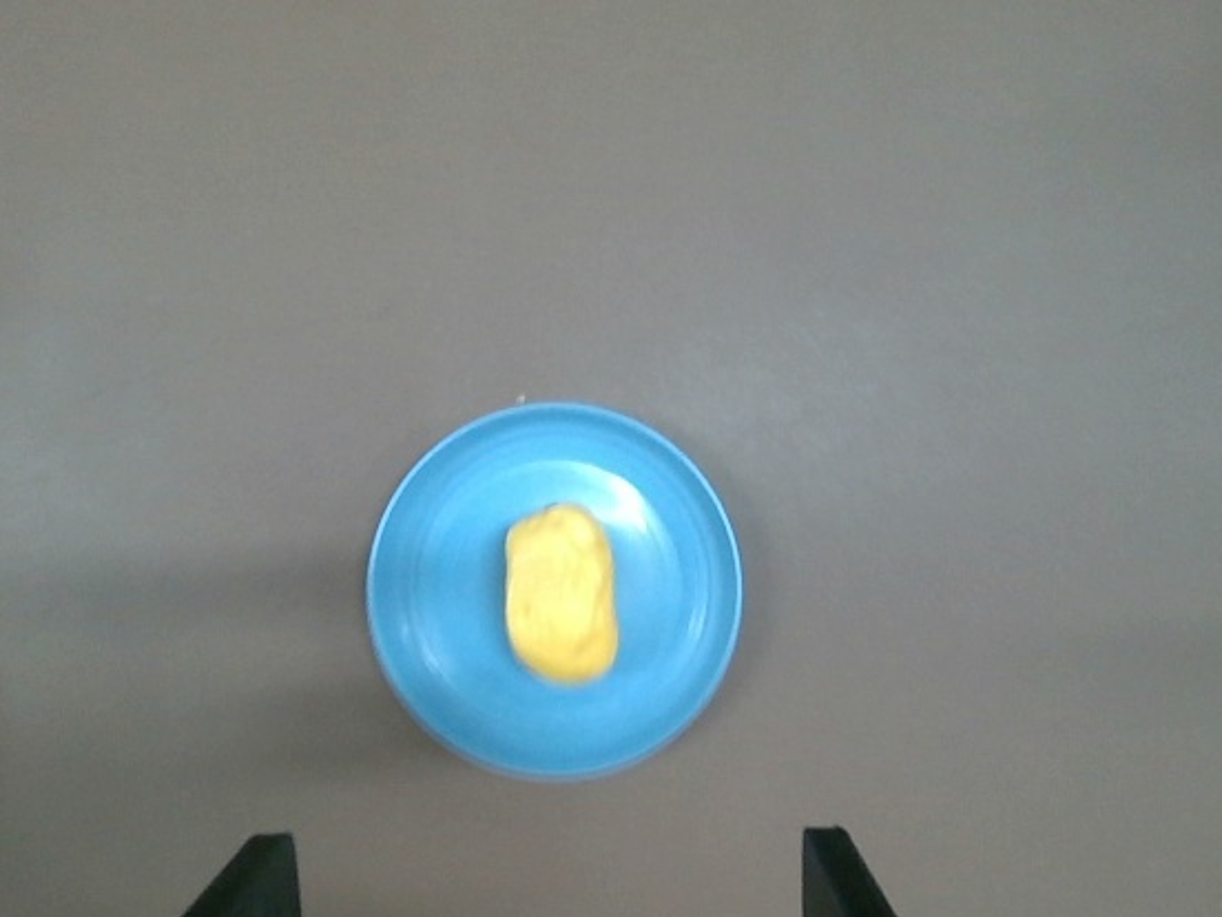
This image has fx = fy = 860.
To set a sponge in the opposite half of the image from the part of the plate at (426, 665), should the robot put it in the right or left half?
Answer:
right
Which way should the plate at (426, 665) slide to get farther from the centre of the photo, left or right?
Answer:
left
